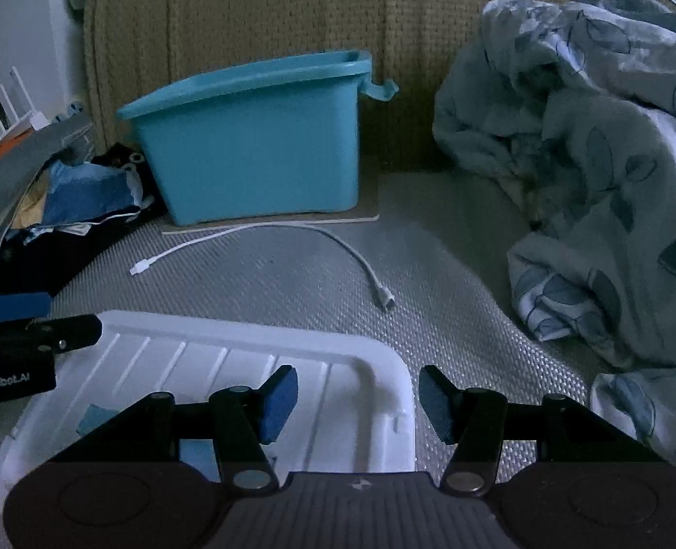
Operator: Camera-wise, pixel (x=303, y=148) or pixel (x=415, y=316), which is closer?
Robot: pixel (x=415, y=316)
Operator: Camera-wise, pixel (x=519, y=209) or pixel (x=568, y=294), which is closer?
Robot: pixel (x=568, y=294)
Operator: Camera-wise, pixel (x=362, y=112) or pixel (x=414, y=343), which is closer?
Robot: pixel (x=414, y=343)
